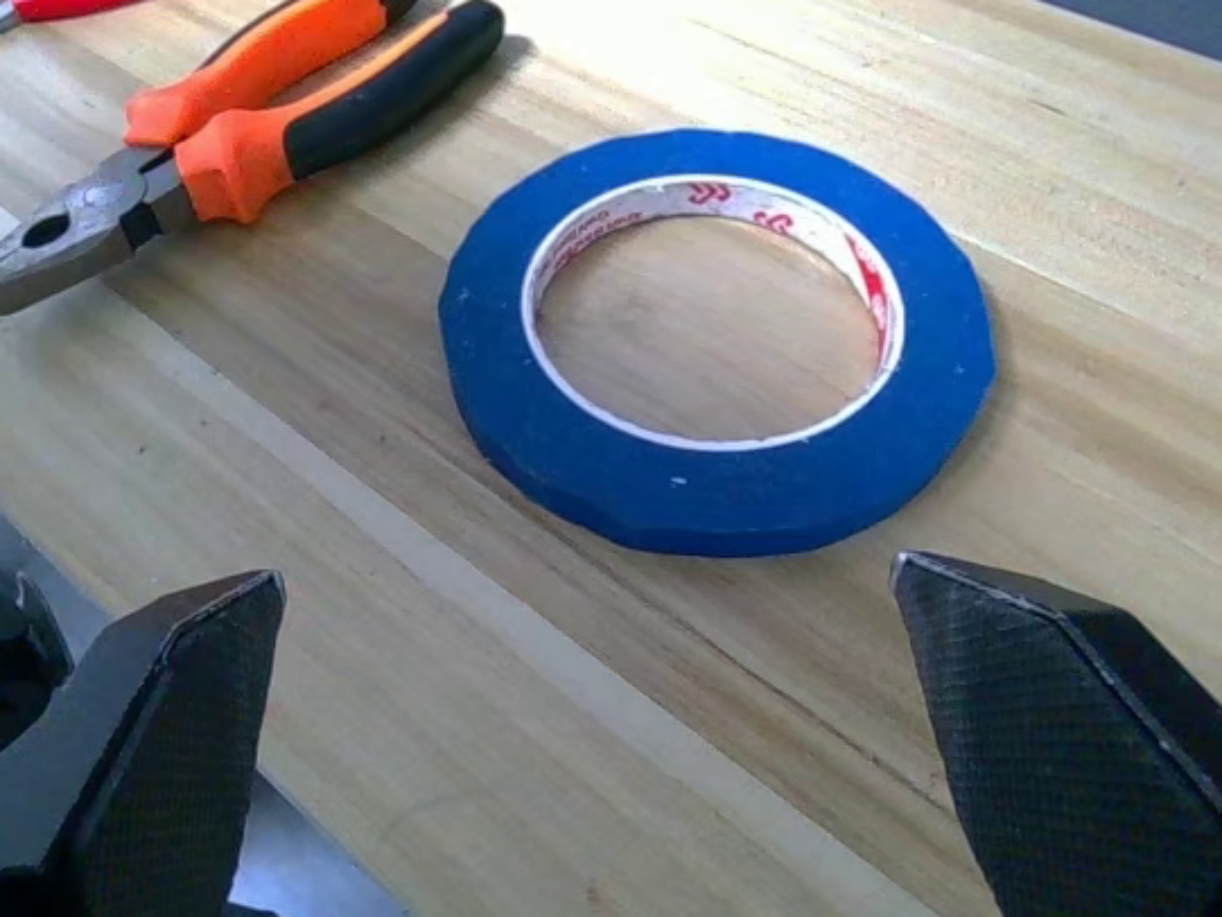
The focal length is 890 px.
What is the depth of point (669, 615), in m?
0.17
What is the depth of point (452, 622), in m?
0.17
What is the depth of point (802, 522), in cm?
17.2
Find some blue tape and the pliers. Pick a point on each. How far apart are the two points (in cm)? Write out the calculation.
Blue tape: at (802, 488), depth ≈ 17.5 cm
Pliers: at (206, 156), depth ≈ 22.1 cm
Gap in the image plane ≈ 15.9 cm
Depth gap = 22.1 - 17.5 = 4.6 cm
Distance = √(gap in the image plane² + depth gap²) = √(15.9² + 4.6²) = 16.6 cm
